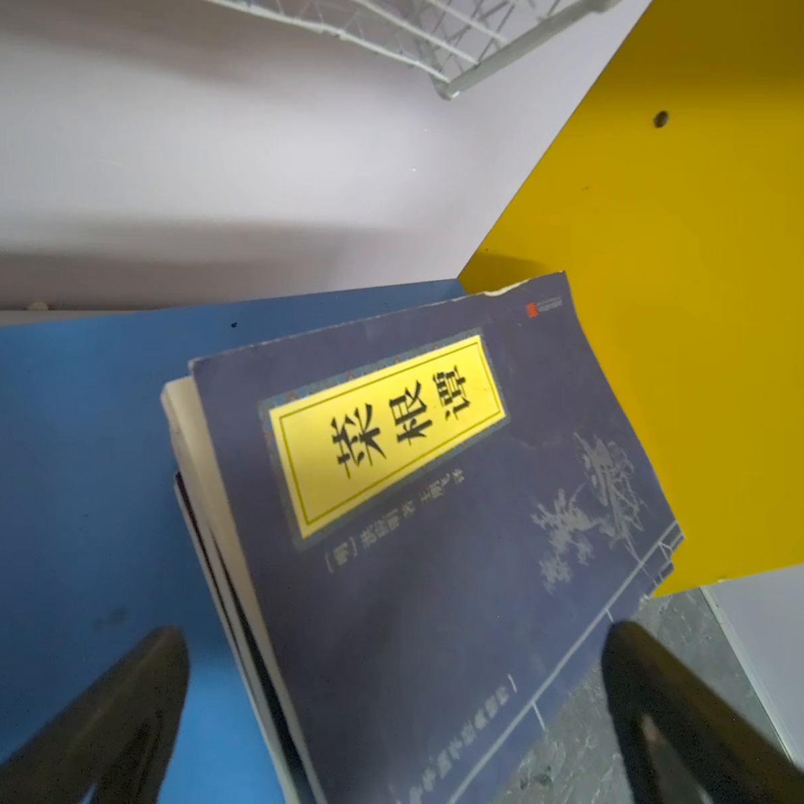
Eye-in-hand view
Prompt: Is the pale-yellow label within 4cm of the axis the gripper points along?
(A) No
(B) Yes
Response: (B)

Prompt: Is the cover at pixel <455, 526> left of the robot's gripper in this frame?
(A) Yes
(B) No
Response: (B)

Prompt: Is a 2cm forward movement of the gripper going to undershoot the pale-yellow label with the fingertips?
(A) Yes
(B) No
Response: (A)

